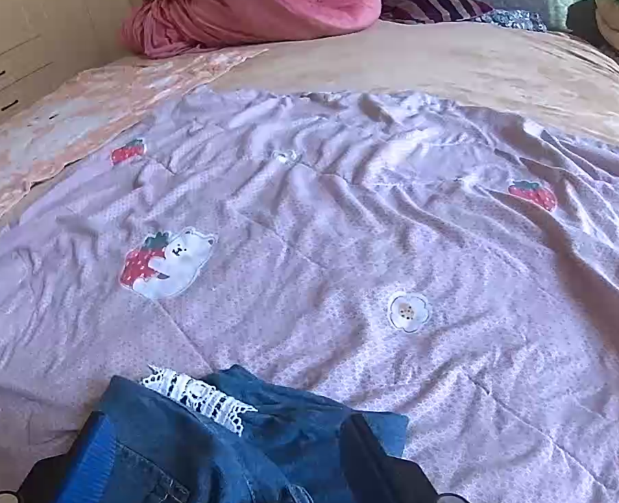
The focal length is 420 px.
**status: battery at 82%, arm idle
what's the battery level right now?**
82%

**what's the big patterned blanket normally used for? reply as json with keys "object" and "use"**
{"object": "blanket", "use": "keeping warm in bed"}

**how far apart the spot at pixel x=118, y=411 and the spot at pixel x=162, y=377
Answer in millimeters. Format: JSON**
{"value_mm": 32}

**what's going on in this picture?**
a piece of blue denim clothing with lace lies between the gripper's jaws on a lilac blanket with strawberry and bear designs, spread over a bed.

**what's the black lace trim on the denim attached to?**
the lace is white, not black; it's on the denim

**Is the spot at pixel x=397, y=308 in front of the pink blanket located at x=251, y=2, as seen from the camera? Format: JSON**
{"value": true}

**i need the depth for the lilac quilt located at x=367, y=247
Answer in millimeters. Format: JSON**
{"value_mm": 354}

